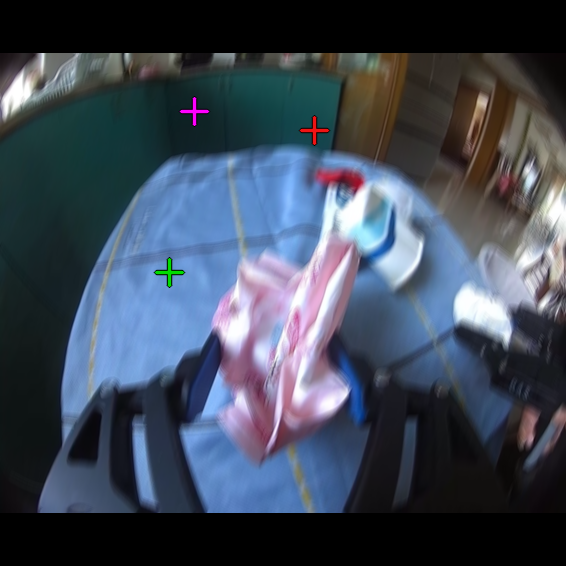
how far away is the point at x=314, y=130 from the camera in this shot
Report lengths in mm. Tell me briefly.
I'd estimate 1391 mm.

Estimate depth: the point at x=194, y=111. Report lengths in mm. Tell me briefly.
It's roughly 1135 mm from the lens.

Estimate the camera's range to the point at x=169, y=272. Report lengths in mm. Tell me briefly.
The camera is 196 mm from the point at x=169, y=272.

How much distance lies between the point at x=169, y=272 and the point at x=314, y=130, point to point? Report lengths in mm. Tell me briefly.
Best guess: 1726 mm.

